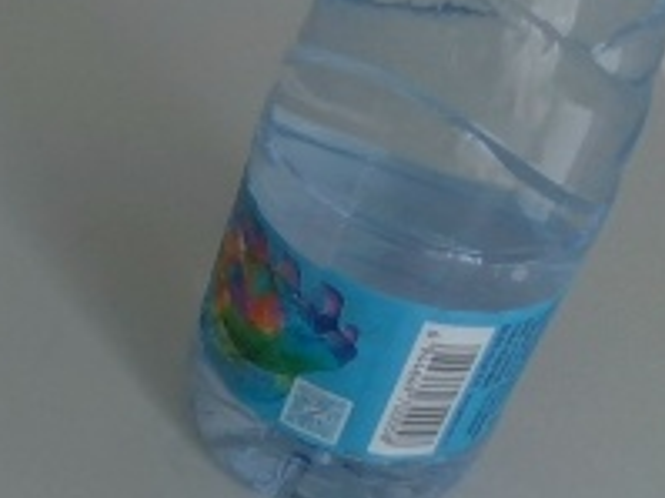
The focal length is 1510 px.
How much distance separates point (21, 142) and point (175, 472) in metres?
0.12

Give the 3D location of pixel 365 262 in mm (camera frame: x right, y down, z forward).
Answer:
(6, 2, 271)

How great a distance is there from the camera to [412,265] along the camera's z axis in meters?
0.27

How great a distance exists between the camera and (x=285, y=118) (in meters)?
0.28

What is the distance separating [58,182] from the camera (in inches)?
14.67

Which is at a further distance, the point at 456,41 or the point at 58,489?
the point at 58,489

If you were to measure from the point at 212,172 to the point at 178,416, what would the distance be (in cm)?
9.5

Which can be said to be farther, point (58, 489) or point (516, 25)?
point (58, 489)

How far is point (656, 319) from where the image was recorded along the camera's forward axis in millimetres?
406

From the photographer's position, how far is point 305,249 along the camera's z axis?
0.28m

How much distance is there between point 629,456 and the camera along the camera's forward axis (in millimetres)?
358

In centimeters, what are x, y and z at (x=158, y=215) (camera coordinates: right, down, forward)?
(-4.2, -0.9, 37.5)

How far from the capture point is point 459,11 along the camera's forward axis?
0.845 feet

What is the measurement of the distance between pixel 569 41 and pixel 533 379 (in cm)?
13.1

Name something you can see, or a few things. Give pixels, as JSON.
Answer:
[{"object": "small clear water bottle", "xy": [432, 175]}]

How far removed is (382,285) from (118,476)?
7.0 cm

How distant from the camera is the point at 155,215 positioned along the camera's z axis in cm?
37.4
